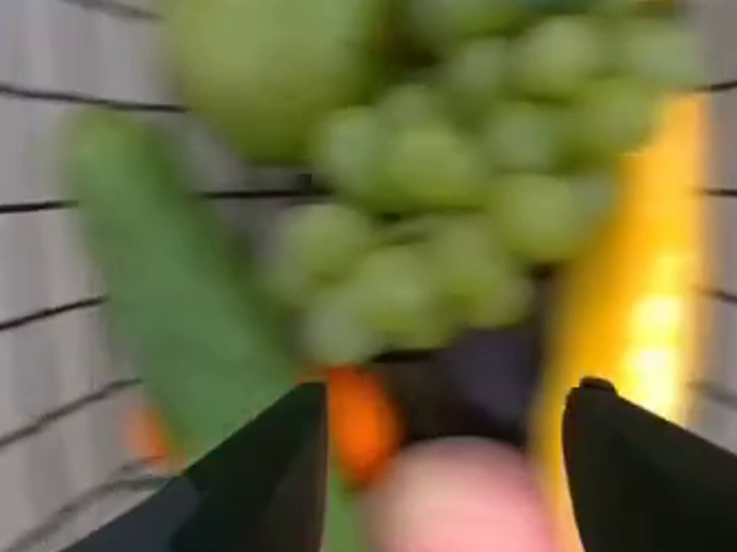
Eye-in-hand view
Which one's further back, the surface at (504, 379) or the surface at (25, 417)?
the surface at (25, 417)

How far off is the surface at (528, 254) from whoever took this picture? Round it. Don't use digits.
sixteen centimetres

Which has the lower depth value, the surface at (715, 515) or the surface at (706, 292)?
the surface at (715, 515)

